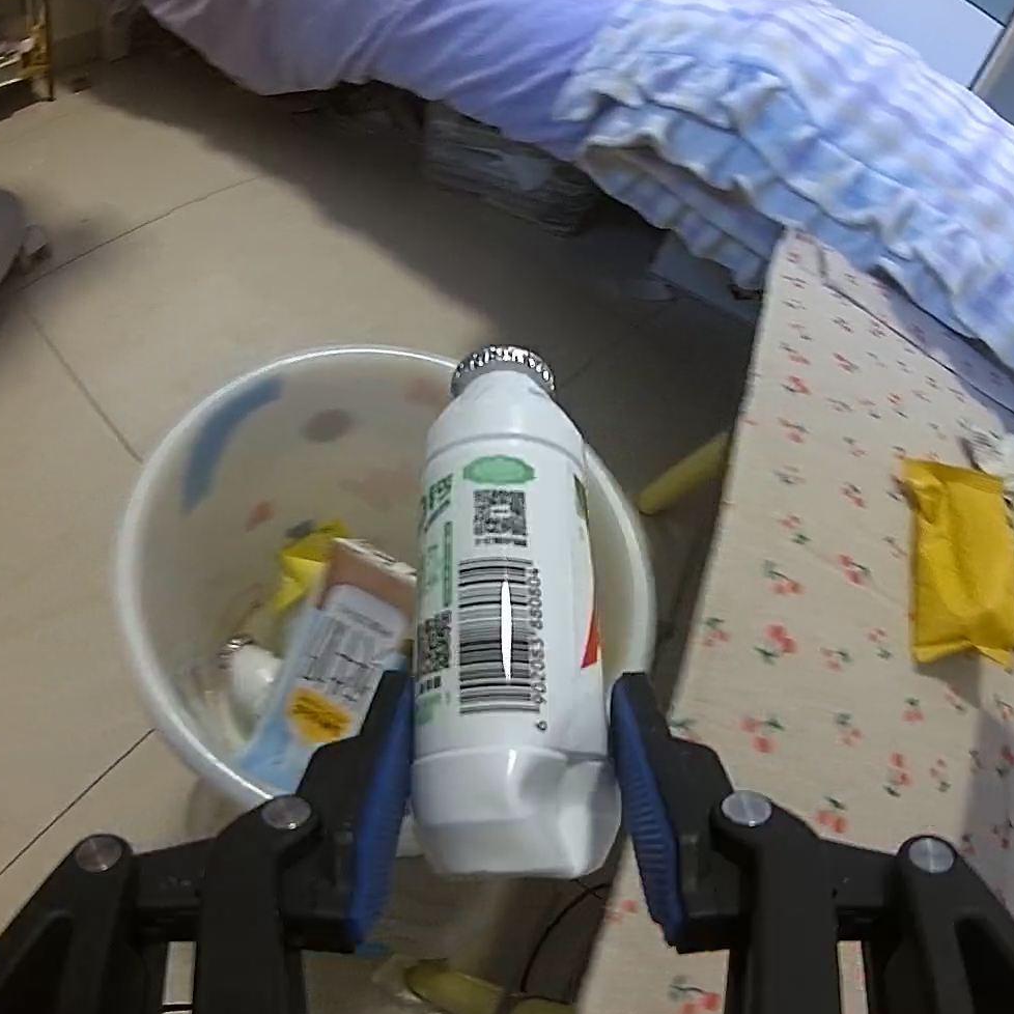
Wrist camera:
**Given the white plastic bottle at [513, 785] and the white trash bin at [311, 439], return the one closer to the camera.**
Should be the white plastic bottle.

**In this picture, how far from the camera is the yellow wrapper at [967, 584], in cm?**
Somewhere near 24 cm.

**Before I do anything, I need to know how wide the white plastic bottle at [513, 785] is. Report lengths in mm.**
roughly 32 mm

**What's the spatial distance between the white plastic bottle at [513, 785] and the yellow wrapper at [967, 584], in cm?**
25 cm or so.

